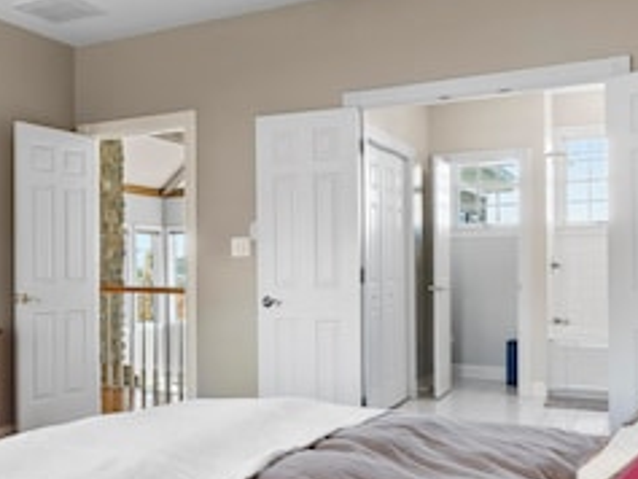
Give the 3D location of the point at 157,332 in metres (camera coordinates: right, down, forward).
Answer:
(-1.30, 0.75, 6.19)

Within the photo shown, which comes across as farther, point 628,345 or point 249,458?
point 628,345

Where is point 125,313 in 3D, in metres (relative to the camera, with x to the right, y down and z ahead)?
(-1.66, 0.64, 6.54)

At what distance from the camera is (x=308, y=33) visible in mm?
4953

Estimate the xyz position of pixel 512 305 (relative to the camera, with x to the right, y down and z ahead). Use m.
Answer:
(1.72, 0.63, 8.15)

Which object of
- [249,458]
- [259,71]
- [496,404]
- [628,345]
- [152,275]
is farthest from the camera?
[152,275]

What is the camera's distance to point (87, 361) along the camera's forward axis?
5097 millimetres

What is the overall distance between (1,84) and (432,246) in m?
4.29

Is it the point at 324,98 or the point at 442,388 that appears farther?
the point at 442,388

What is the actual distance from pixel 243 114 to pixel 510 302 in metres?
4.04

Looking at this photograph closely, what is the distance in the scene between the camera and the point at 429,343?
7.57 meters

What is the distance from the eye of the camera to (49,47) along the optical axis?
5.20 meters

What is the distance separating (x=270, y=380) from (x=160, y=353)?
1.55 meters

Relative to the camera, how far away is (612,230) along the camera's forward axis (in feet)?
14.1

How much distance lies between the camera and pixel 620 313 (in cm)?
426

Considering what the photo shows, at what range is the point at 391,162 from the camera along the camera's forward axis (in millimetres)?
6695

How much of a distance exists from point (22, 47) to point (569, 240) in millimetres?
4948

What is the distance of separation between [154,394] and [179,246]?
4060 mm

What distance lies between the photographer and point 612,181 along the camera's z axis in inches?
170

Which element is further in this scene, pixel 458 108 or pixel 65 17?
pixel 458 108

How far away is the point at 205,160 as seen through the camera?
5.14m

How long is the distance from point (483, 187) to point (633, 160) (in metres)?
3.99

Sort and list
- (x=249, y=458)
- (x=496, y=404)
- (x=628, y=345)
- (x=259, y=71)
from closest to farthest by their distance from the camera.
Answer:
(x=249, y=458), (x=628, y=345), (x=259, y=71), (x=496, y=404)
